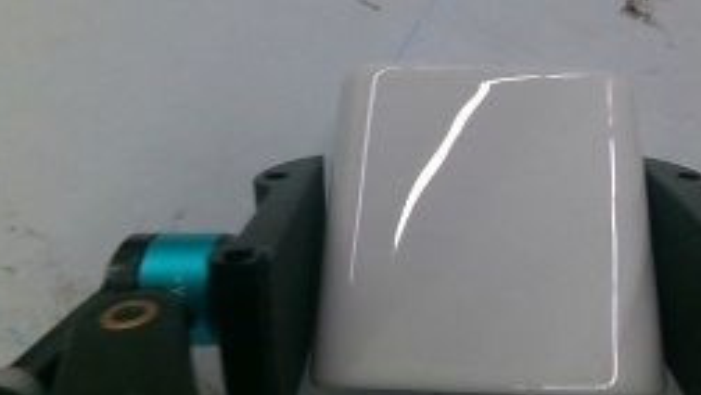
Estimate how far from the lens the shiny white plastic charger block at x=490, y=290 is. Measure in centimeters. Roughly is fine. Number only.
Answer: 8
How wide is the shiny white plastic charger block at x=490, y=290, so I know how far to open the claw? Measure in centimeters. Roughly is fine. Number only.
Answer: 5
